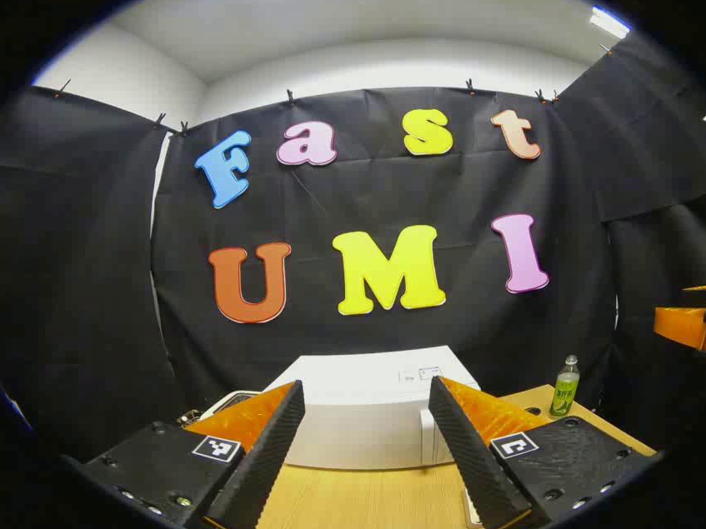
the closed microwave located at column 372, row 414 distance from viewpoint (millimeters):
379
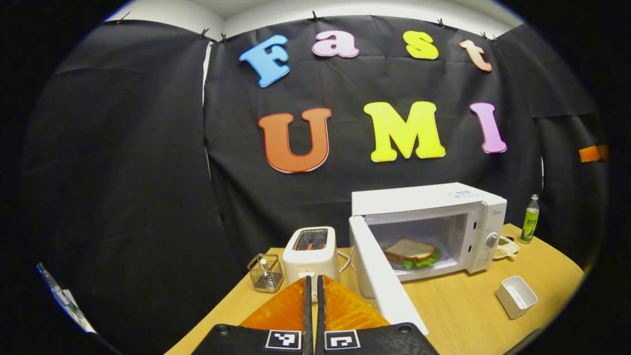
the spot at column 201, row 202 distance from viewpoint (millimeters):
721
